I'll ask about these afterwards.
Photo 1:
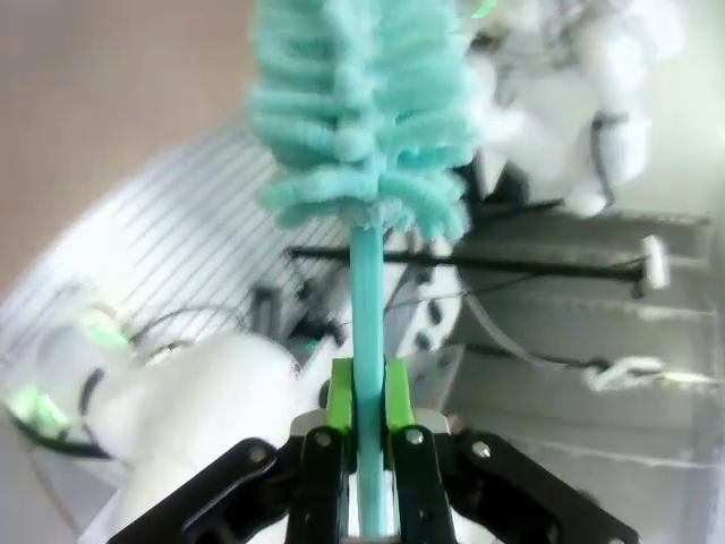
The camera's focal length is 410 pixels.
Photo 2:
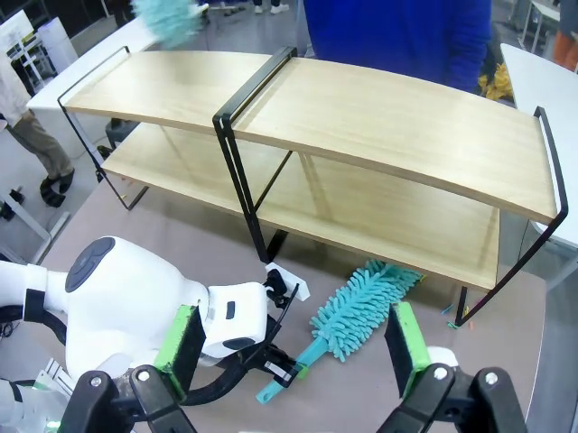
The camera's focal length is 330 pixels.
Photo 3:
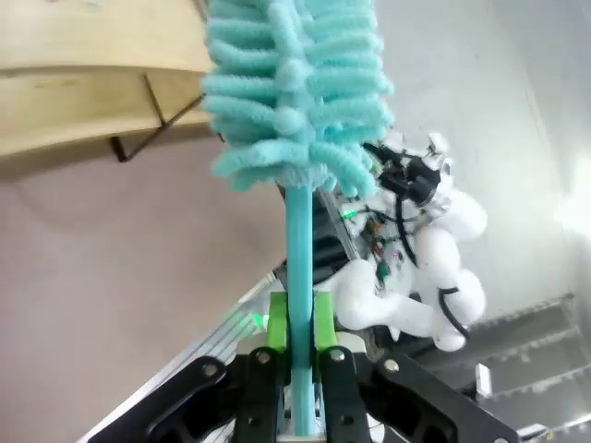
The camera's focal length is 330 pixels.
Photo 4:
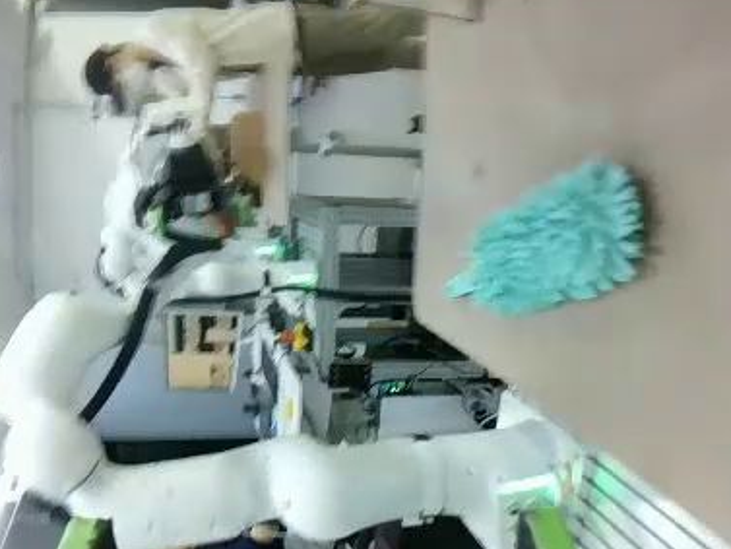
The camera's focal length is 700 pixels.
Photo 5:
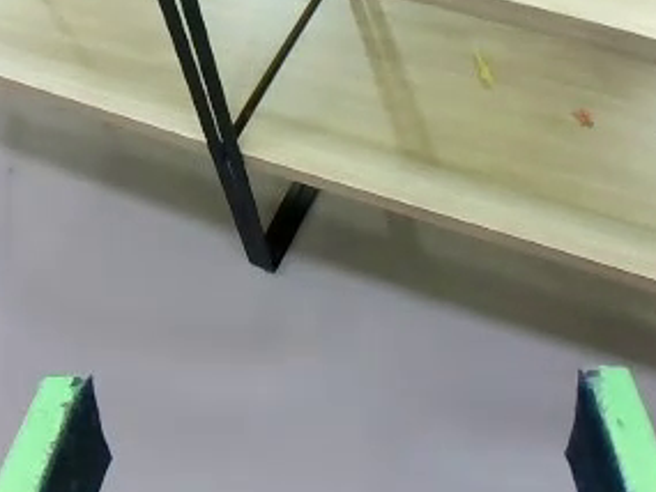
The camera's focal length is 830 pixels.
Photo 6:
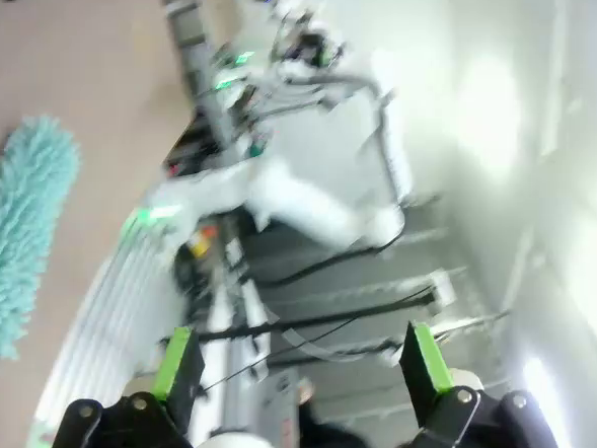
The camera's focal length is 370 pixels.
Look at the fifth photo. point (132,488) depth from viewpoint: 0.59 meters
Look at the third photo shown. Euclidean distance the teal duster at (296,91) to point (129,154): 0.67 meters
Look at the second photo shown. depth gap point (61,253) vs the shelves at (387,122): 0.36 meters
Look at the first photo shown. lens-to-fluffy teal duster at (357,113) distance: 0.11 meters
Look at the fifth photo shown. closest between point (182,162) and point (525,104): Point (525,104)
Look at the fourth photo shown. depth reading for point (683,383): 0.51 meters
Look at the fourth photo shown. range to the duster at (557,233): 0.62 meters
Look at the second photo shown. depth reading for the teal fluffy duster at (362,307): 0.52 meters
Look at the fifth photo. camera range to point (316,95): 0.54 meters
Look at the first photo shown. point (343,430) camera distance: 0.12 meters
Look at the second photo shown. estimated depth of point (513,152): 0.33 meters
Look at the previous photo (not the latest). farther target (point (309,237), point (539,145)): Point (309,237)
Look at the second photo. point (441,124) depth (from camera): 0.36 meters
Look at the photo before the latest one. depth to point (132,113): 0.55 meters
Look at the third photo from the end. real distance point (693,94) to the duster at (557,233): 0.18 meters
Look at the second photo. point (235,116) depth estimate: 0.38 meters
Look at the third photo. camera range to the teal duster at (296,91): 0.11 meters
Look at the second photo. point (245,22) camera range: 3.10 meters
